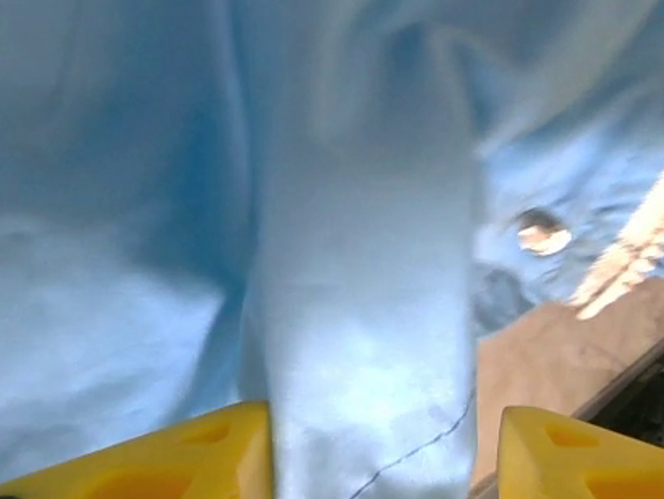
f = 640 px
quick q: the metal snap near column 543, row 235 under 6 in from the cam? Yes
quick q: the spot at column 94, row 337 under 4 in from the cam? No
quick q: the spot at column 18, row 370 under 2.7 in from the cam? No
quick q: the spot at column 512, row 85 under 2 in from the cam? No
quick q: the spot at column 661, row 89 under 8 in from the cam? Yes
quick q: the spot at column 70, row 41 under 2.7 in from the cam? No
